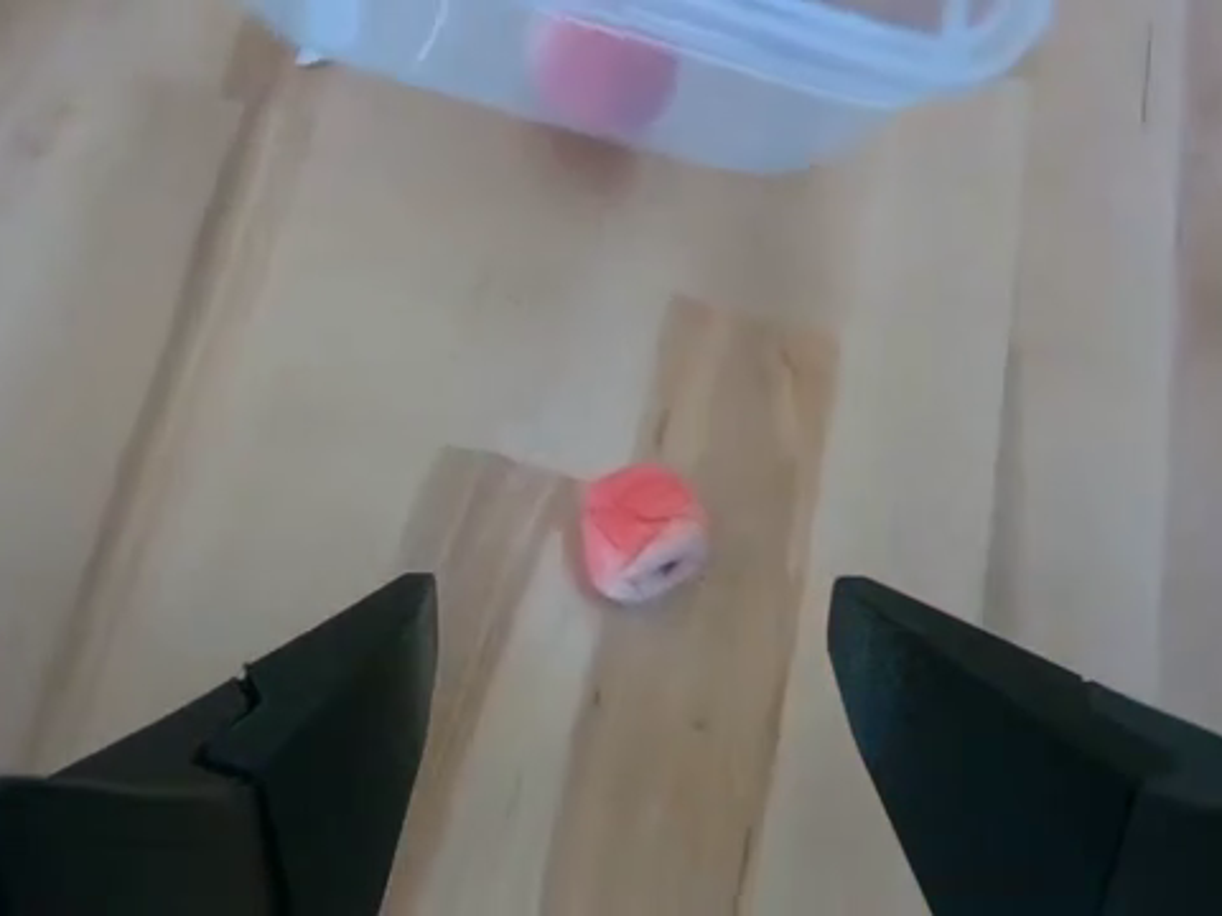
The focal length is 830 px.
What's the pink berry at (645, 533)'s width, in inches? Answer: Roughly 1.0 in
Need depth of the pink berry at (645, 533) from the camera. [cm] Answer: Roughly 15.8 cm
